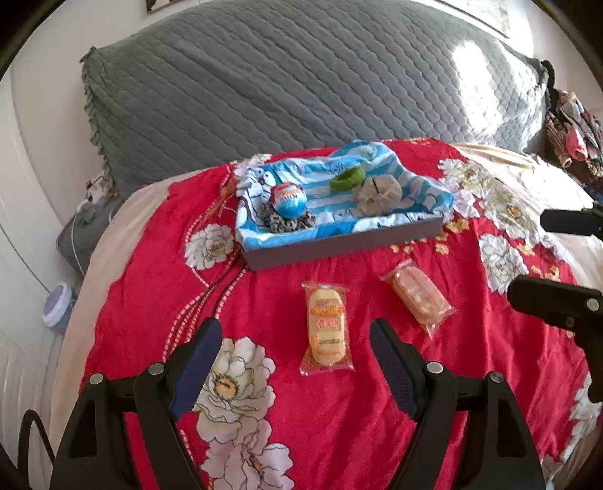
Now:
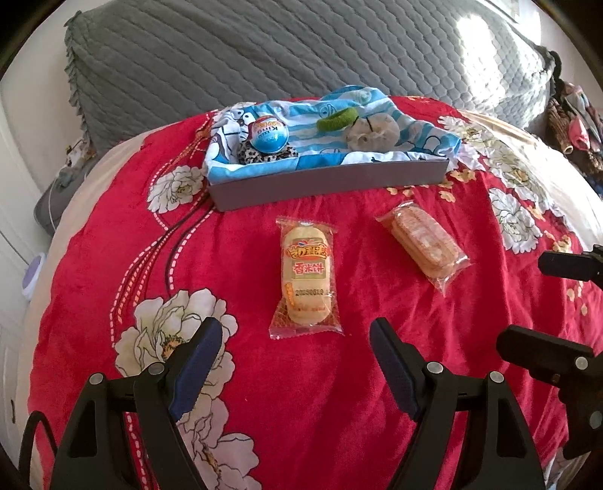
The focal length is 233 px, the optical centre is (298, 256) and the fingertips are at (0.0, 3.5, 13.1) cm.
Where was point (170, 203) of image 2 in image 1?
[206, 261]
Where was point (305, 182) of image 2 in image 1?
[322, 247]
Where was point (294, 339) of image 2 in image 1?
[318, 375]
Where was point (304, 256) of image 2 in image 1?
[324, 314]
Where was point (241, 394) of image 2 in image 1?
[281, 416]
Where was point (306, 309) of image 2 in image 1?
[327, 353]
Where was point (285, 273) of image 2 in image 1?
[310, 327]
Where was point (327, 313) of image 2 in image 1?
[342, 355]
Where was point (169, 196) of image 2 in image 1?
[204, 254]
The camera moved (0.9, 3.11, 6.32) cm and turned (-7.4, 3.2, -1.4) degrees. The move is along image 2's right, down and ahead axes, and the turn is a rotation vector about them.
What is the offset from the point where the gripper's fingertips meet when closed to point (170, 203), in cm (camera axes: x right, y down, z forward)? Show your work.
Match in image 1: (206, 261)
Lens distortion: too large to triangulate
Depth: about 27.4 cm
Right of the camera: about -17.3 cm
Down from the camera: about -7.1 cm
Offset = (right, down, depth) - fingertips = (-17.3, -7.1, 27.4) - (0.0, 3.5, 13.1) = (-17.3, -10.6, 14.3) cm
Between the fingers? no
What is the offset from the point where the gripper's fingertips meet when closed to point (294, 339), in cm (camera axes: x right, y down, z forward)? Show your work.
Match in image 1: (318, 375)
Lens distortion: too large to triangulate
Depth: about 17.2 cm
Right of the camera: about -0.4 cm
Down from the camera: about 6.4 cm
Offset = (right, down, depth) - fingertips = (-0.4, 6.4, 17.2) - (0.0, 3.5, 13.1) = (-0.4, 2.9, 4.1) cm
Between the fingers? no
